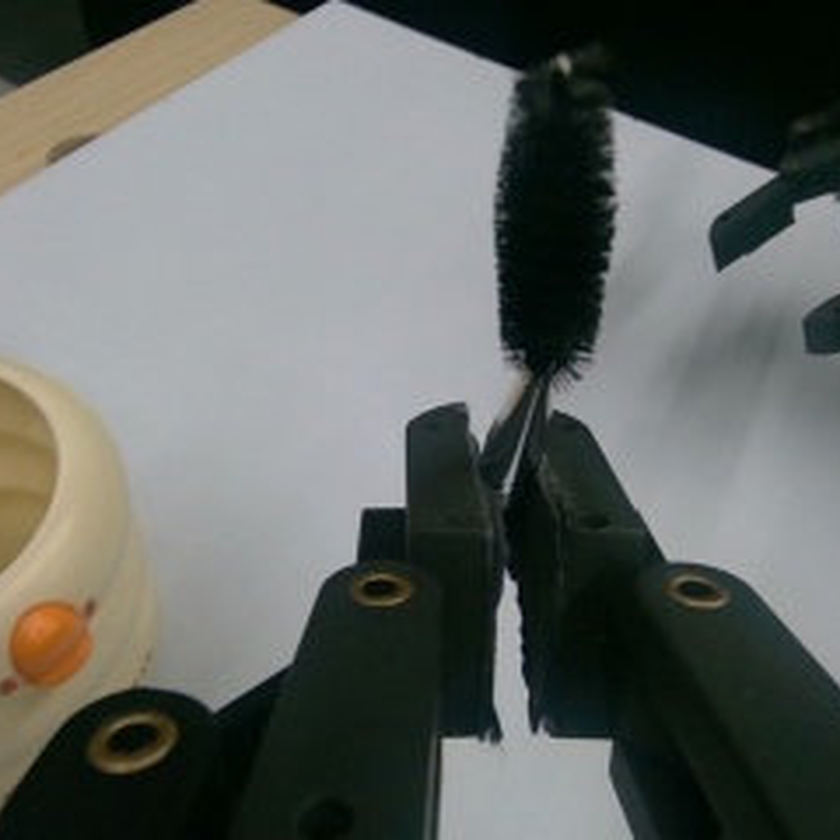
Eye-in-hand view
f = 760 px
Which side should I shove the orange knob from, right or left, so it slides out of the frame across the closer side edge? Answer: Right
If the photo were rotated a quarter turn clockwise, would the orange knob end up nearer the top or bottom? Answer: Top
